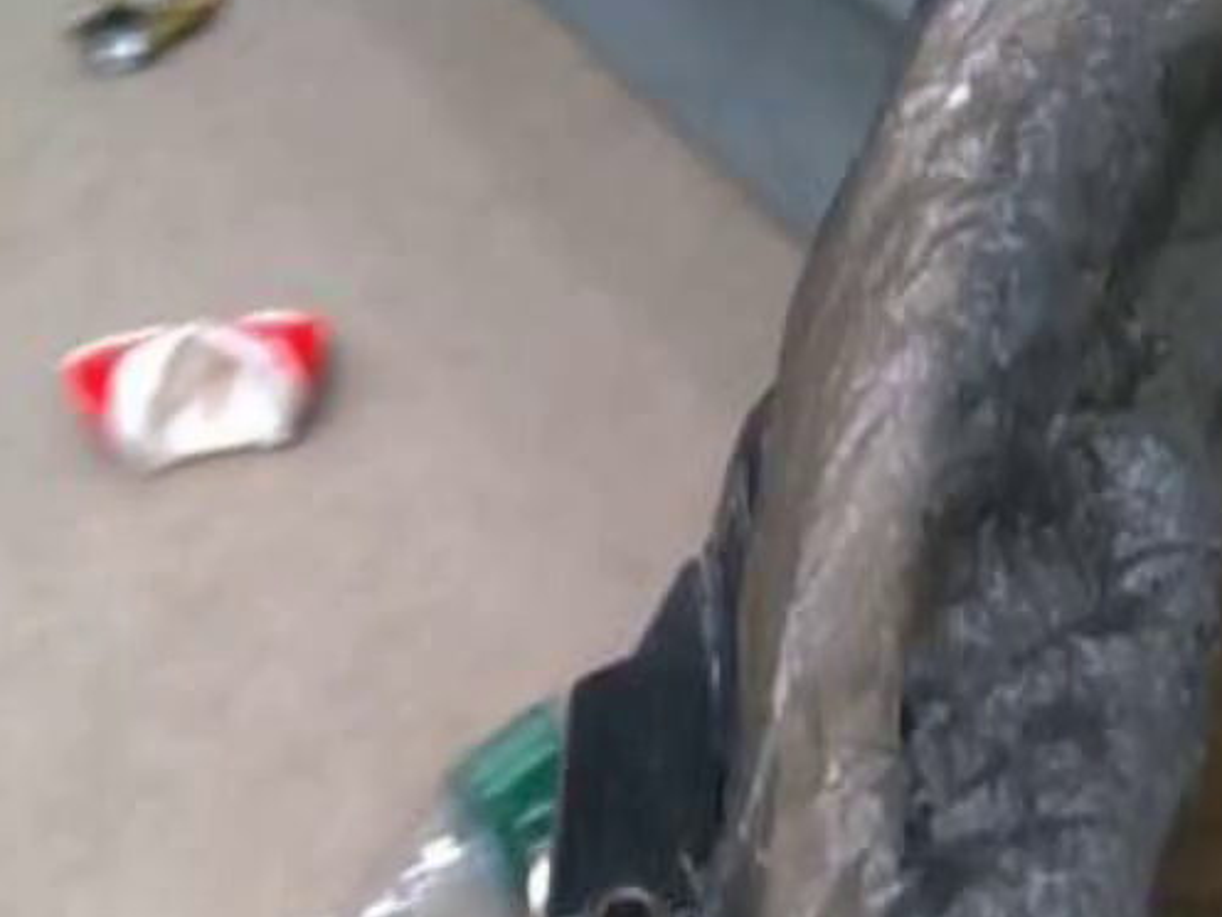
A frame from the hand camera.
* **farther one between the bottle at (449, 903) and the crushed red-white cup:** The crushed red-white cup.
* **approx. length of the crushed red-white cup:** 14 centimetres.
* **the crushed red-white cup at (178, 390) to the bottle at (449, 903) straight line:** 30 centimetres.
